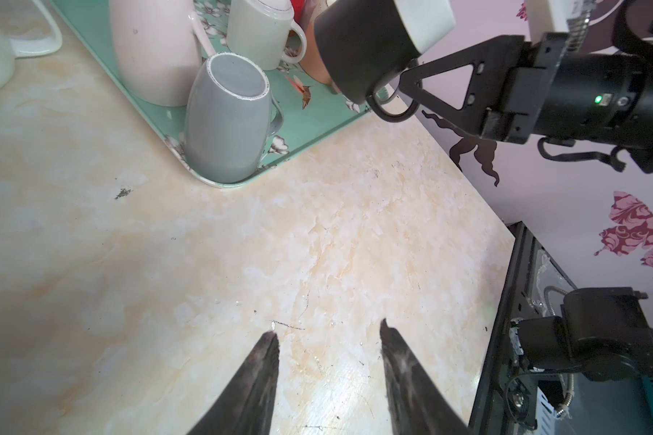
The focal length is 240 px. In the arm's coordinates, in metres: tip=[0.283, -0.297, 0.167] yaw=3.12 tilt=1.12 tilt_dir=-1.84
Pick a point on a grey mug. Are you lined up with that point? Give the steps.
Grey mug: at (228, 127)
Going straight down, the gripper lands at: (245, 367)
Error right in the image ≈ -0.061 m
Error up in the image ≈ 0.164 m
Image right, in the arm's axes = (cos(yaw), sin(yaw)) = (cos(3.12), sin(3.12)) = (-1.000, 0.022)
Image up, in the arm's axes = (-sin(yaw), cos(yaw)) = (-0.022, -1.000)
Move = error right × image right + error up × image up = -0.061 × (-1.000, 0.022) + 0.164 × (-0.022, -1.000) = (0.057, -0.165) m
Goal = tip + move = (0.283, -0.297) + (0.057, -0.165) = (0.340, -0.462) m
Length of the move = √(0.057² + (-0.165)²) = 0.175 m
Lined up (within 0.02 m)? 0.175 ≥ 0.02, so no
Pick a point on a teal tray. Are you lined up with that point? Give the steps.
Teal tray: at (313, 120)
Going straight down, the gripper lands at: (245, 367)
Error right in the image ≈ 0.048 m
Error up in the image ≈ 0.316 m
Image right, in the arm's axes = (cos(yaw), sin(yaw)) = (cos(3.12), sin(3.12)) = (-1.000, 0.022)
Image up, in the arm's axes = (-sin(yaw), cos(yaw)) = (-0.022, -1.000)
Move = error right × image right + error up × image up = 0.048 × (-1.000, 0.022) + 0.316 × (-0.022, -1.000) = (-0.055, -0.315) m
Goal = tip + move = (0.283, -0.297) + (-0.055, -0.315) = (0.228, -0.612) m
Length of the move = √((-0.055)² + (-0.315)²) = 0.320 m
Lined up (within 0.02 m)? 0.320 ≥ 0.02, so no
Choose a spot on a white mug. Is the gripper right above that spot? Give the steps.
White mug: at (260, 23)
Going straight down, the gripper lands at: (245, 367)
Error right in the image ≈ -0.062 m, after correcting for the viewing angle (in raw pixels, the point is right of the landing spot)
Error up in the image ≈ 0.364 m
Image right, in the arm's axes = (cos(yaw), sin(yaw)) = (cos(3.12), sin(3.12)) = (-1.000, 0.022)
Image up, in the arm's axes = (-sin(yaw), cos(yaw)) = (-0.022, -1.000)
Move = error right × image right + error up × image up = -0.062 × (-1.000, 0.022) + 0.364 × (-0.022, -1.000) = (0.054, -0.365) m
Goal = tip + move = (0.283, -0.297) + (0.054, -0.365) = (0.337, -0.662) m
Length of the move = √(0.054² + (-0.365)²) = 0.369 m
Lined up (within 0.02 m)? 0.369 ≥ 0.02, so no
